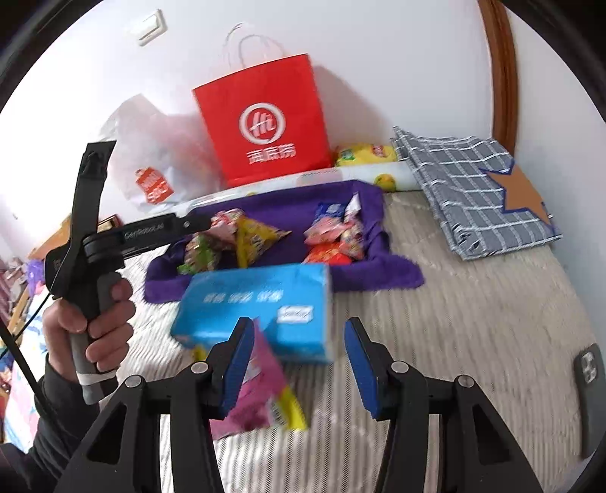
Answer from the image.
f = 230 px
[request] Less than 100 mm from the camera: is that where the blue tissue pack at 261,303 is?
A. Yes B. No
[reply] B
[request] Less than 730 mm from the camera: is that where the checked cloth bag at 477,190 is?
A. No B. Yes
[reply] B
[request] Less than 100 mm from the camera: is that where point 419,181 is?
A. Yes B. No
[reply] B
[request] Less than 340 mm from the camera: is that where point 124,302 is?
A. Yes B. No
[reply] A
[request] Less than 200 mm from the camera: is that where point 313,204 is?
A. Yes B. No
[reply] B
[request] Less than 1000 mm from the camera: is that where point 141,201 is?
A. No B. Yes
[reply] B
